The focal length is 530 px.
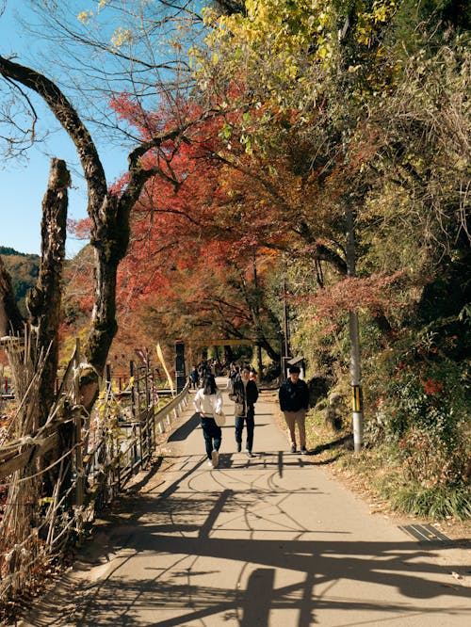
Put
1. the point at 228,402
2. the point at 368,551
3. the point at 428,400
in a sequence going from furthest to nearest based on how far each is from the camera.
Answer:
the point at 228,402, the point at 428,400, the point at 368,551

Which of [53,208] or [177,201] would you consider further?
[177,201]

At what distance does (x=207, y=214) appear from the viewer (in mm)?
11938

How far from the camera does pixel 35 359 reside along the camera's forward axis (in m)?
5.55

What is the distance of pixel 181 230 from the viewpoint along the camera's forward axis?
12133 mm

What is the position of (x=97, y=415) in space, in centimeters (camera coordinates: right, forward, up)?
(-193, 743, -143)

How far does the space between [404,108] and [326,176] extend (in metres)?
3.10

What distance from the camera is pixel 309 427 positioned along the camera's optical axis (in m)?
14.8

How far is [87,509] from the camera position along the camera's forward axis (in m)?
6.41

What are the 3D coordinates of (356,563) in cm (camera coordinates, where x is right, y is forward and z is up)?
(120, 528, -248)

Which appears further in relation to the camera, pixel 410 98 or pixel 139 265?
pixel 139 265

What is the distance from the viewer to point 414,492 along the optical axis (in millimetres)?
7047

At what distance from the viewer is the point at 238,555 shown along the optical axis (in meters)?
5.59

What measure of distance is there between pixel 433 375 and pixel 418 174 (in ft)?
12.6

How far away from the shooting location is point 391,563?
5.25m

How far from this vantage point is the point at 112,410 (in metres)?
7.42

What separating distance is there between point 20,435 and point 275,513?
357 cm

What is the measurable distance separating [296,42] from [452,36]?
2675 millimetres

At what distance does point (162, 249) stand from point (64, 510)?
24.6 ft

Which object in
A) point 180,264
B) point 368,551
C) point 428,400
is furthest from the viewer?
point 180,264

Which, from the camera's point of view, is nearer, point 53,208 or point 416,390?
point 53,208

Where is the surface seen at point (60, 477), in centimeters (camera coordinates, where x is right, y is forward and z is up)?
(-182, 554, -171)

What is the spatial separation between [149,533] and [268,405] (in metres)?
17.3
